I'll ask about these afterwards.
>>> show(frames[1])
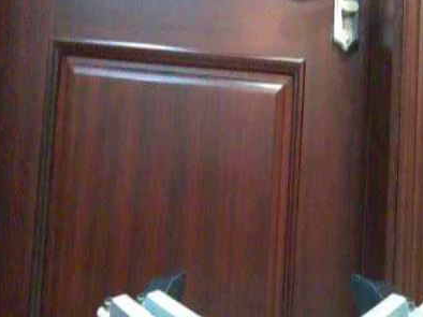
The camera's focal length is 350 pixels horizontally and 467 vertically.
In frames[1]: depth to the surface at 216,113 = 23 in
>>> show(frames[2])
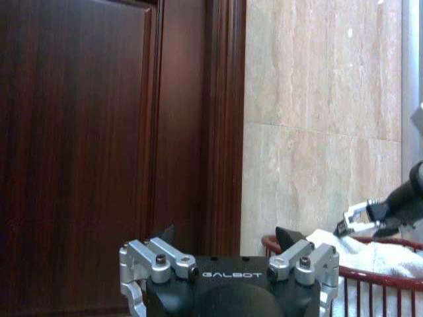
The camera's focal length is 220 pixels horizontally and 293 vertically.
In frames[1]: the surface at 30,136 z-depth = 25 in
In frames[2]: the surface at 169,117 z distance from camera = 22 in
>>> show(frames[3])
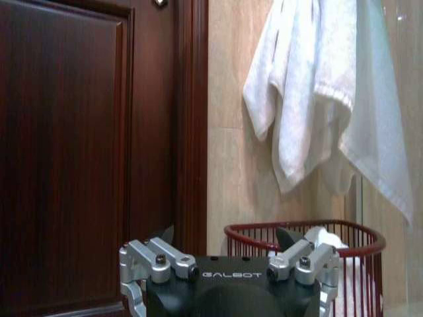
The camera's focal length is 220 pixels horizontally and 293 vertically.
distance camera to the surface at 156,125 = 24 in
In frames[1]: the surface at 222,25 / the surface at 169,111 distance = 6 in
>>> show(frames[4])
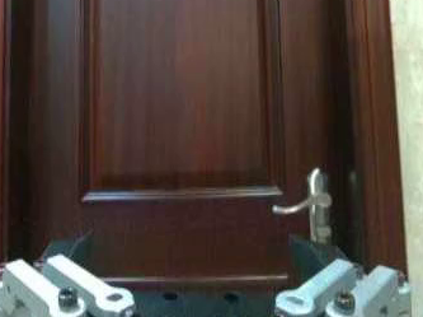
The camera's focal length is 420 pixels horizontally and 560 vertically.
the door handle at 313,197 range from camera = 34 in
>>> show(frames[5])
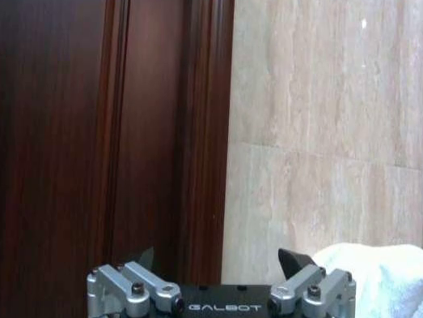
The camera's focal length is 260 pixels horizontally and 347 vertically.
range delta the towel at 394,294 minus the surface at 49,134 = -7 in
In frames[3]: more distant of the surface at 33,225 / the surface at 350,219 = The surface at 350,219
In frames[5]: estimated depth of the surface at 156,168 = 21 in
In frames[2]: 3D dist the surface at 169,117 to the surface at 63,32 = 11 in
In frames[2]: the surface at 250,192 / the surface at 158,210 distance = 9 in
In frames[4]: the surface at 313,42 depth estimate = 35 in
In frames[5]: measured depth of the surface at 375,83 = 23 in
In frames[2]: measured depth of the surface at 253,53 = 20 in
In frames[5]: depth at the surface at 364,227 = 22 in
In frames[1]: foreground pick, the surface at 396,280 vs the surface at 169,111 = The surface at 396,280
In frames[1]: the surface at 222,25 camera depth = 24 in
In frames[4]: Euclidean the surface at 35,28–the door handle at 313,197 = 26 in
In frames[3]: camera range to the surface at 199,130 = 21 in
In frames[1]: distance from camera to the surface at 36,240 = 24 in
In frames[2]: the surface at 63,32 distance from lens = 20 in
